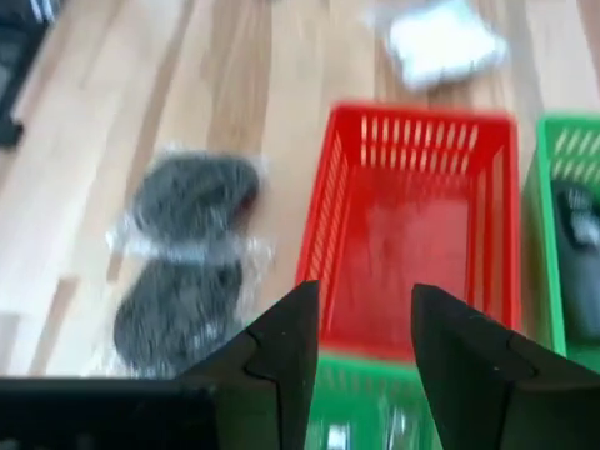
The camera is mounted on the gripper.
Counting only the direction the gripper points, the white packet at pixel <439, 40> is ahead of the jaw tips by 9.9 inches.
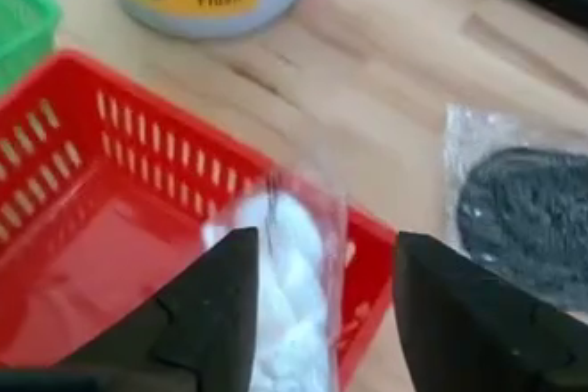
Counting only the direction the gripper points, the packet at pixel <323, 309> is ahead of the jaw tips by 1.4 inches.
